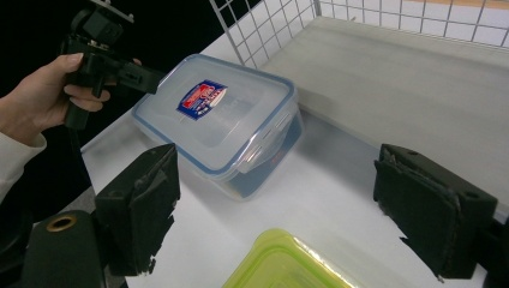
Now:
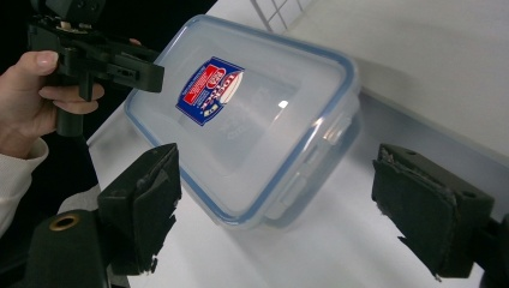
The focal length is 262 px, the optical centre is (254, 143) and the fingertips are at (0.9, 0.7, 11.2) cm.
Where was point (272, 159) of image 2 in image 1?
[241, 138]
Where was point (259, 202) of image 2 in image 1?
[232, 161]
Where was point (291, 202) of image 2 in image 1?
[254, 164]
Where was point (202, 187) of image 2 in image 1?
[194, 156]
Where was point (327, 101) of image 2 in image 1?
[276, 105]
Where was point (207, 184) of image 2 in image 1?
[197, 154]
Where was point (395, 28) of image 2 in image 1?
[326, 72]
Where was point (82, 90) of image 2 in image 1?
[95, 89]
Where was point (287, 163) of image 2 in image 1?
[251, 139]
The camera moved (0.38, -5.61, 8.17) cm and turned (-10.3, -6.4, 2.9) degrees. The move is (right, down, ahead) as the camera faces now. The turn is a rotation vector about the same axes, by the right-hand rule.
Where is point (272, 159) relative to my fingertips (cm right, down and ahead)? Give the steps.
Match in image 1: (241, 138)
Lens distortion: small
Without the rotation = (241, 138) rotated by (10.3, 6.4, -2.9) degrees = (269, 90)
Shift in y = 90 - 159 = -69 px
Pixels from centre = 90 - 143 = -53 px
Depth = (focal length × move down - pixels from centre × move ahead) / shift = (262 × (-5.61) - (-53) × 8.17) / (-69) = (-1469.82 - (-433.01)) / (-69) = -1036.81 / (-69) = 15.0 cm
Right of the camera = (x - centre x) × depth / focal length = (272 - 254) × 15.0 / 262 = 1.0 cm
Down from the camera = (y - centre y) × depth / focal length = (159 - 143) × 15.0 / 262 = 0.9 cm
From the fingertips = (right, down, depth) - fingertips = (1.0, 0.9, 15.0) - (0.9, 0.7, 11.2) = (0.1, 0.2, 3.8) cm
Would closing now pinch that exact spot? no
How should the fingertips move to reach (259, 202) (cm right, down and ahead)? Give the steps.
Match in image 1: (232, 161)
Lens distortion: small
Without the rotation = (232, 161) rotated by (10.3, 6.4, -2.9) degrees = (261, 114)
Shift in y = 114 - 202 = -88 px
Pixels from centre = 114 - 143 = -29 px
Depth = (focal length × move down - pixels from centre × move ahead) / shift = (262 × (-5.61) - (-29) × 8.17) / (-88) = (-1469.82 - (-236.93)) / (-88) = -1232.89 / (-88) = 14.0 cm
Right of the camera = (x - centre x) × depth / focal length = (259 - 254) × 14.0 / 262 = 0.3 cm
Down from the camera = (y - centre y) × depth / focal length = (202 - 143) × 14.0 / 262 = 3.2 cm
From the fingertips = (right, down, depth) - fingertips = (0.3, 3.2, 14.0) - (0.9, 0.7, 11.2) = (-0.6, 2.5, 2.8) cm
Would closing now pinch that exact spot? no
